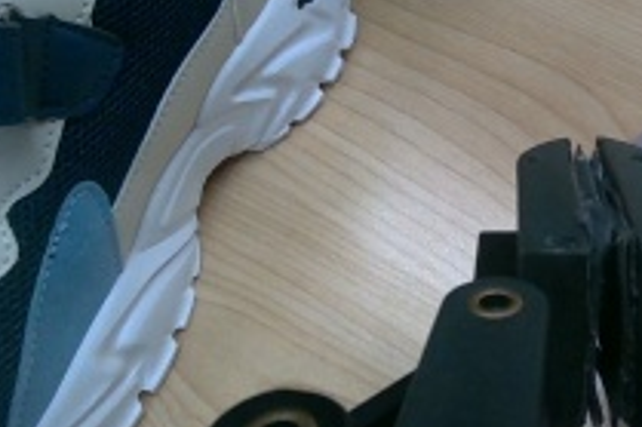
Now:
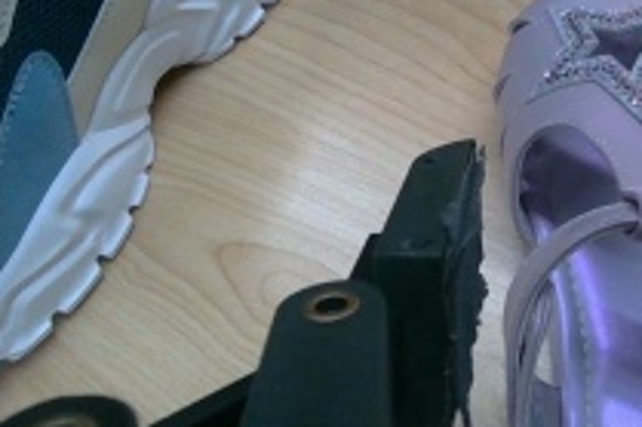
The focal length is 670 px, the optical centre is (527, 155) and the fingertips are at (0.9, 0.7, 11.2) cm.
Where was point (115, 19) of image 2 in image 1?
[166, 127]
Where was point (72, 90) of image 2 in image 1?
[117, 216]
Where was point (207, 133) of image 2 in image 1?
[258, 239]
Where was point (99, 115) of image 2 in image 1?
[145, 231]
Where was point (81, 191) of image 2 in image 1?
[123, 326]
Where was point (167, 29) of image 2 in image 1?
[220, 124]
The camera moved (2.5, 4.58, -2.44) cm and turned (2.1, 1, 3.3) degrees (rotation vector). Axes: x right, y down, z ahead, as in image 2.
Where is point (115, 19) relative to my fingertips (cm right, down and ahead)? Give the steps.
Same point in image 1: (166, 127)
Lens distortion: small
With the camera's turn undone = (166, 127) rotated by (-2.1, -1, -3.3) degrees = (151, 173)
Parallax in y = 173 - 19 = 154 px
Pixels from centre = 173 - 155 = 18 px
Depth = (focal length * move down - pixels from centre * move ahead) / parallax = (670 * 4.58 - 18 * (-2.44)) / 154 = (3068.6 - (-43.92)) / 154 = 3112.52 / 154 = 20.2 cm
Right of the camera = (x - centre x) * depth / focal length = (115 - 527) * 20.2 / 670 = -12.4 cm
Down from the camera = (y - centre y) * depth / focal length = (19 - 155) * 20.2 / 670 = -4.1 cm
Offset = (right, down, depth) - fingertips = (-12.4, -4.1, 20.2) - (0.9, 0.7, 11.2) = (-13.3, -4.8, 9.0) cm
If I closed now, would that point be between the fingertips? no
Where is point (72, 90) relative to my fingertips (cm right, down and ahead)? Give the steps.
Same point in image 1: (117, 216)
Lens distortion: small
With the camera's turn undone = (117, 216) rotated by (-2.1, -1, -3.3) degrees = (104, 266)
Parallax in y = 266 - 90 = 176 px
Pixels from centre = 266 - 155 = 111 px
Depth = (focal length * move down - pixels from centre * move ahead) / parallax = (670 * 4.58 - 111 * (-2.44)) / 176 = (3068.6 - (-270.84)) / 176 = 3339.44 / 176 = 19.0 cm
Right of the camera = (x - centre x) * depth / focal length = (72 - 527) * 19.0 / 670 = -12.9 cm
Down from the camera = (y - centre y) * depth / focal length = (90 - 155) * 19.0 / 670 = -1.8 cm
Offset = (right, down, depth) - fingertips = (-12.9, -1.8, 19.0) - (0.9, 0.7, 11.2) = (-13.8, -2.5, 7.8) cm
If I closed now, would that point be between the fingertips? no
